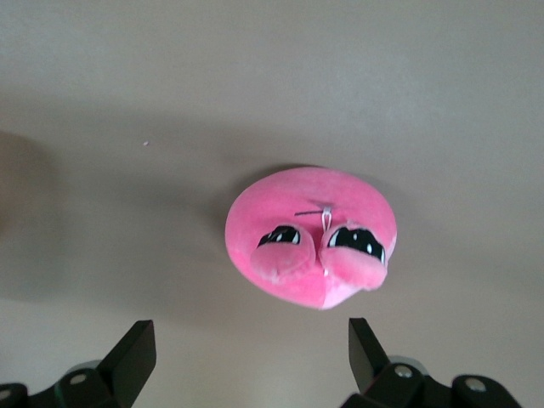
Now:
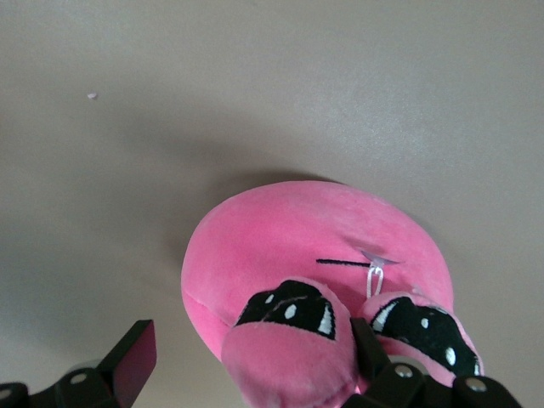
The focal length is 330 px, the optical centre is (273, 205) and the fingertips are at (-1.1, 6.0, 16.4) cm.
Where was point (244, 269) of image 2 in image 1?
[257, 227]
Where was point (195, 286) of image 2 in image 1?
[233, 243]
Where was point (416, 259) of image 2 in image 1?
[356, 204]
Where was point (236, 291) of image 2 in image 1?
[255, 239]
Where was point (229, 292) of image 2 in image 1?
[251, 240]
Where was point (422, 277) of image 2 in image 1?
[359, 213]
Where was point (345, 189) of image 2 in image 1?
[312, 169]
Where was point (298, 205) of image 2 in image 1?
[282, 185]
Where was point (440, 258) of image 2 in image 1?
[380, 200]
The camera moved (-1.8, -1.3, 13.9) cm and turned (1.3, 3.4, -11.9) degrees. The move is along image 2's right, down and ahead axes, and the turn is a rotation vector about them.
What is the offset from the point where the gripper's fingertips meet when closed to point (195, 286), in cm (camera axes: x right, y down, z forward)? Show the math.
In image 1: (233, 243)
Lens distortion: small
Without the rotation = (233, 243) rotated by (-1.3, -3.4, 11.9) degrees = (205, 240)
Disparity in y = 240 - 286 = -46 px
Pixels from centre = 240 - 205 = 35 px
Depth = (focal length * move down - pixels from centre * move ahead) / disparity = (330 * (-1.3) - 35 * 13.9) / (-46) = (-429 - 486.5) / (-46) = -915.5 / (-46) = 19.9 cm
Right of the camera = (x - centre x) * depth / focal length = (195 - 273) * 19.9 / 330 = -4.7 cm
Down from the camera = (y - centre y) * depth / focal length = (286 - 205) * 19.9 / 330 = 4.9 cm
From the fingertips = (right, down, depth) - fingertips = (-4.7, 4.9, 19.9) - (-1.1, 6.0, 16.4) = (-3.6, -1.1, 3.5) cm
Between the fingers? no
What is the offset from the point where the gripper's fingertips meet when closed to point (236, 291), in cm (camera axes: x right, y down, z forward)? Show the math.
In image 1: (255, 239)
Lens distortion: small
Without the rotation = (255, 239) rotated by (-1.3, -3.4, 11.9) degrees = (228, 240)
Disparity in y = 240 - 291 = -51 px
Pixels from centre = 240 - 205 = 35 px
Depth = (focal length * move down - pixels from centre * move ahead) / disparity = (330 * (-1.3) - 35 * 13.9) / (-51) = (-429 - 486.5) / (-51) = -915.5 / (-51) = 18.0 cm
Right of the camera = (x - centre x) * depth / focal length = (236 - 273) * 18.0 / 330 = -2.0 cm
Down from the camera = (y - centre y) * depth / focal length = (291 - 205) * 18.0 / 330 = 4.7 cm
From the fingertips = (right, down, depth) - fingertips = (-2.0, 4.7, 18.0) - (-1.1, 6.0, 16.4) = (-0.9, -1.3, 1.6) cm
Between the fingers? no
